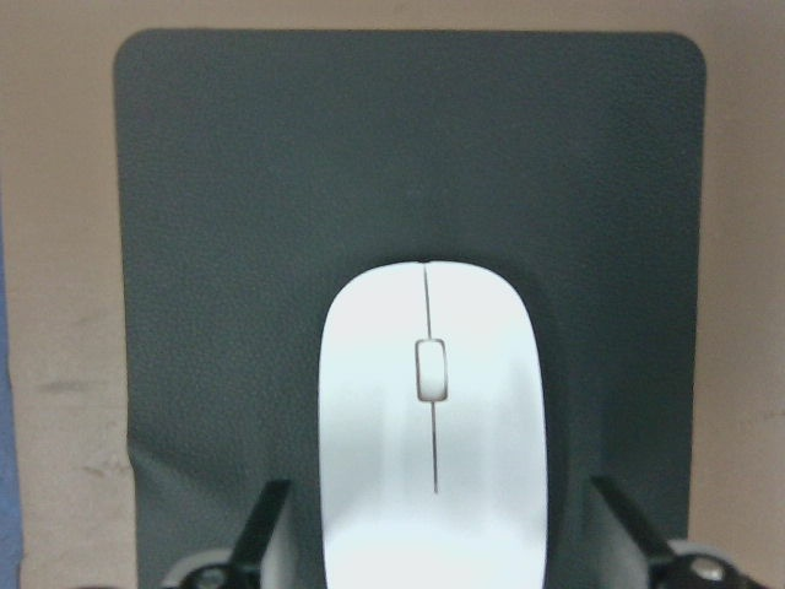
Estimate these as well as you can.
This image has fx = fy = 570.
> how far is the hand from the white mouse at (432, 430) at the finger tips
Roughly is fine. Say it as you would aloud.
one inch
